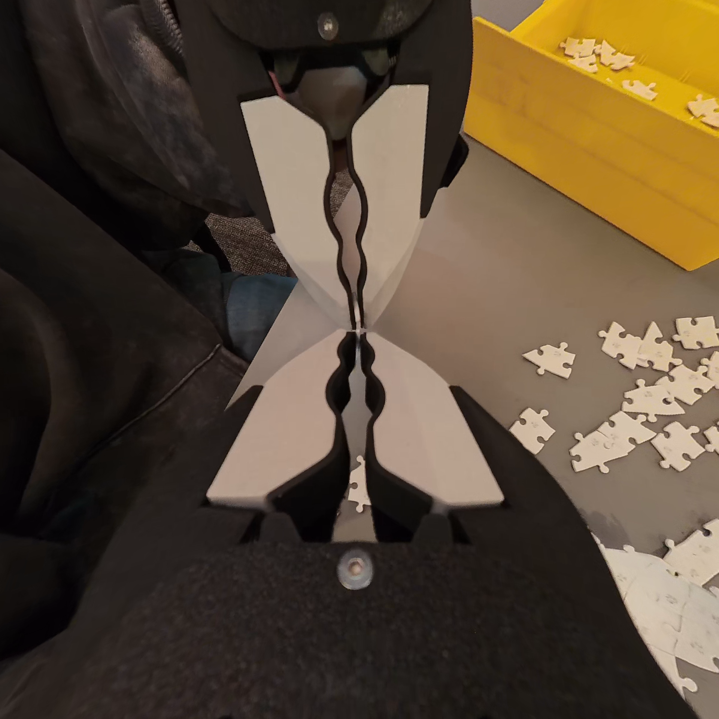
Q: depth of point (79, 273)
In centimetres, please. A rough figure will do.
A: 27
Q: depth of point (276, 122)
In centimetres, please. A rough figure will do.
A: 10
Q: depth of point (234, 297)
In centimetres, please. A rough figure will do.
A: 40
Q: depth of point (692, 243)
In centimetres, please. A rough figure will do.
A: 25
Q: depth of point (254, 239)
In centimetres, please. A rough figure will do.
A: 118
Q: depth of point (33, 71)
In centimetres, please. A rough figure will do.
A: 23
